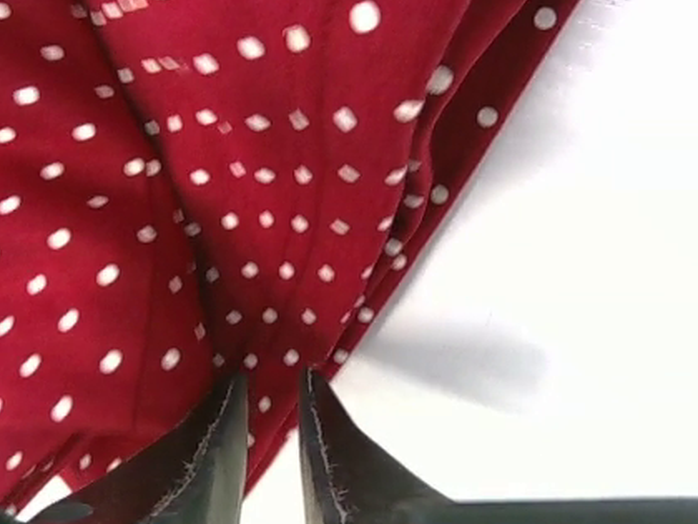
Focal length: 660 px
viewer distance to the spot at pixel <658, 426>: 13 cm
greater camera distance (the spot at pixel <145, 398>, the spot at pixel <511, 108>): the spot at pixel <145, 398>
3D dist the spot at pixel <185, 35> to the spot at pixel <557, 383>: 9 cm
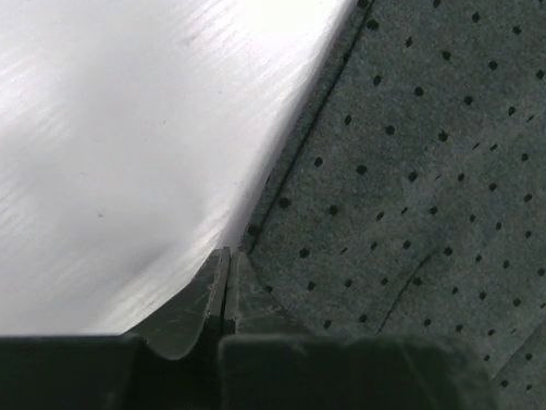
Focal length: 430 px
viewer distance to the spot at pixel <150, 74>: 15 cm
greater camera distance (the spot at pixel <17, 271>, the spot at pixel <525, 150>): the spot at pixel <525, 150>
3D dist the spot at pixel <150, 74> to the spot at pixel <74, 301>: 9 cm
